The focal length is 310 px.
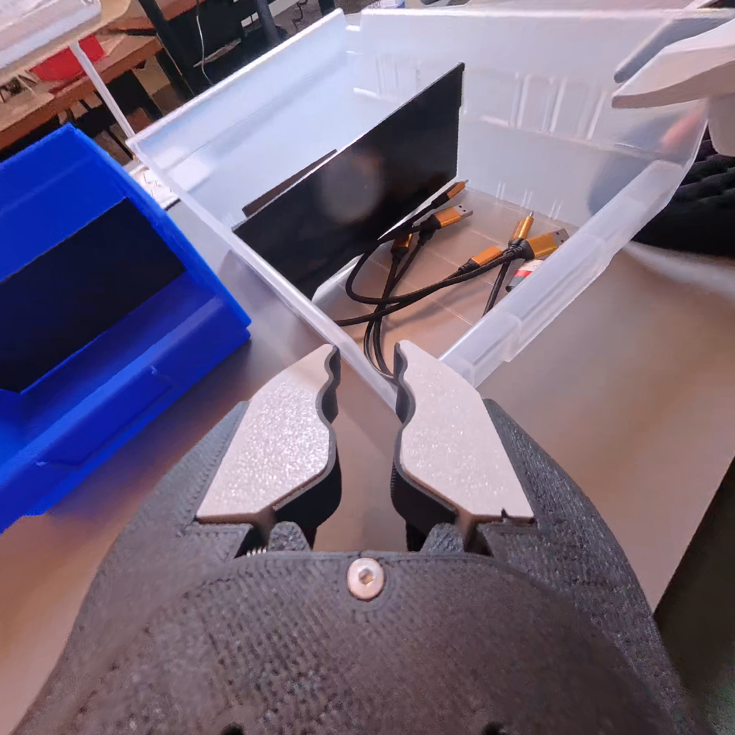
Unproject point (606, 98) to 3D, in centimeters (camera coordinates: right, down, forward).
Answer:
(13.2, -14.8, 17.0)

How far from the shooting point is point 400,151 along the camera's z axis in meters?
0.208

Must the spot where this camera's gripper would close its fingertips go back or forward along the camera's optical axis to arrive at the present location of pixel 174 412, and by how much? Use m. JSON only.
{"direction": "forward", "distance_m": 0.085}

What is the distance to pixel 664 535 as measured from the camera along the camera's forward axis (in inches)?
5.16

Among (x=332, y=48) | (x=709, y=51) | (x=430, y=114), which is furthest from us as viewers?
(x=332, y=48)

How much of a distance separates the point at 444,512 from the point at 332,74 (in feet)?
1.207

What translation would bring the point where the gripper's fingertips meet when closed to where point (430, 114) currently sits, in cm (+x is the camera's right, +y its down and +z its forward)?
(4.2, -15.9, 6.1)

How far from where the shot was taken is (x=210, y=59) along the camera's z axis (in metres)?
1.627

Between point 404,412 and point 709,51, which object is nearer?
point 404,412

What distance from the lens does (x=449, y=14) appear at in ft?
0.668

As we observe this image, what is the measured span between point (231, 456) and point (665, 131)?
0.250 m

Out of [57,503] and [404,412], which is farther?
[57,503]

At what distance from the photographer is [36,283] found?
0.241 meters

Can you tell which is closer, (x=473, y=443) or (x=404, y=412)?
(x=473, y=443)

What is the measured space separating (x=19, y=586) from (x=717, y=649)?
13.90 inches

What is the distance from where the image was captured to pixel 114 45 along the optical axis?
1261 millimetres

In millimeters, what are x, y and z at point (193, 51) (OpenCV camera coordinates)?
(-815, -1479, 1442)

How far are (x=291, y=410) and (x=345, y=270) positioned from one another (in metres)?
0.190

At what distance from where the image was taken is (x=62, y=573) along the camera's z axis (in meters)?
0.189

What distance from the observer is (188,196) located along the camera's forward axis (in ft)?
0.591

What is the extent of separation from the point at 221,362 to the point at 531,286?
0.713 ft

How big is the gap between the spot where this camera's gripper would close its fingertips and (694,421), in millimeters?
161

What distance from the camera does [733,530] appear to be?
0.128 meters

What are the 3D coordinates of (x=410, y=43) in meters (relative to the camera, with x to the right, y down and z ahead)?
(0.032, -0.244, 0.232)

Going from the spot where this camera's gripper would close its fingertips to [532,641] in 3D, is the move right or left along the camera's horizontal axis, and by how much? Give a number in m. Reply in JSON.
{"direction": "right", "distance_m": 0.024}

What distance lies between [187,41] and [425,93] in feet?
6.352

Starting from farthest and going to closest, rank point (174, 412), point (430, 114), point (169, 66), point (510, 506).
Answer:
point (169, 66)
point (174, 412)
point (430, 114)
point (510, 506)
